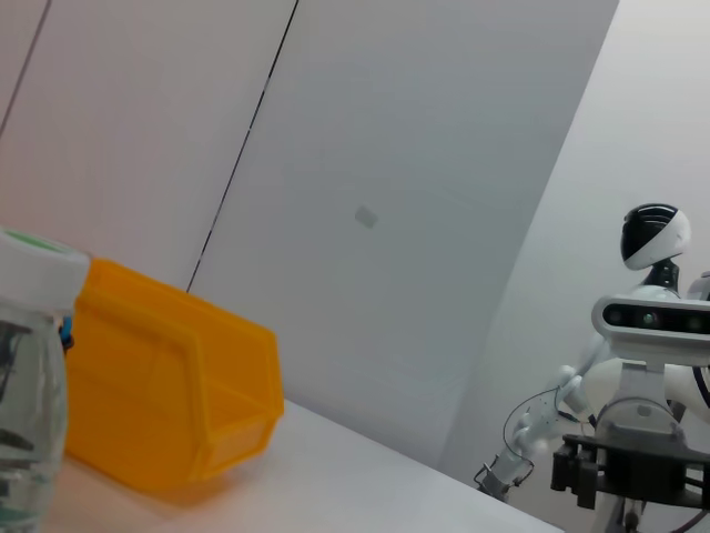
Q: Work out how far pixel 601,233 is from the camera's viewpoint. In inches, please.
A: 92.0 in
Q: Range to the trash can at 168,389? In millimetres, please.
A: 459 mm
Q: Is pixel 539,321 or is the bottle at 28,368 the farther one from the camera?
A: Pixel 539,321
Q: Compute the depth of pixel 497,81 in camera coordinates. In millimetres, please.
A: 856 mm
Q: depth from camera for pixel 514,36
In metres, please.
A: 0.853 m
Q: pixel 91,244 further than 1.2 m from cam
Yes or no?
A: No
